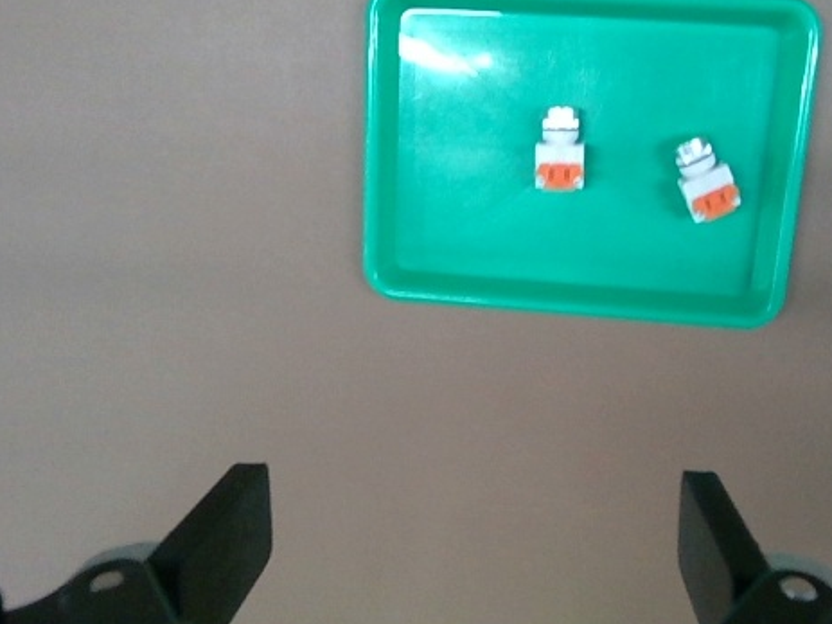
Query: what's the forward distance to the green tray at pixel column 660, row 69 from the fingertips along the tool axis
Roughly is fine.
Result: It's 0.39 metres.
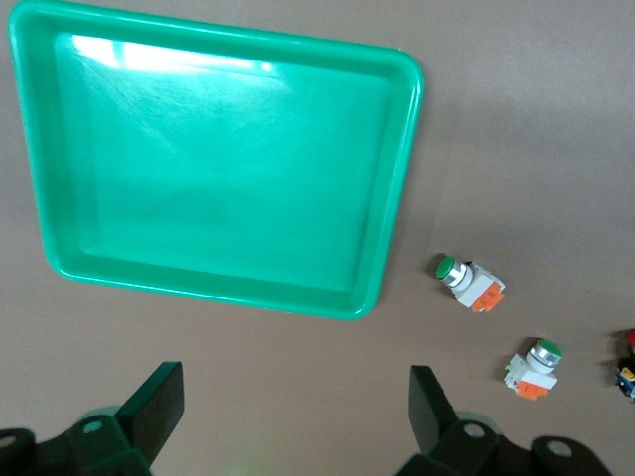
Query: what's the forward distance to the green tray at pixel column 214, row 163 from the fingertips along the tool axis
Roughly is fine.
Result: It's 0.21 metres.
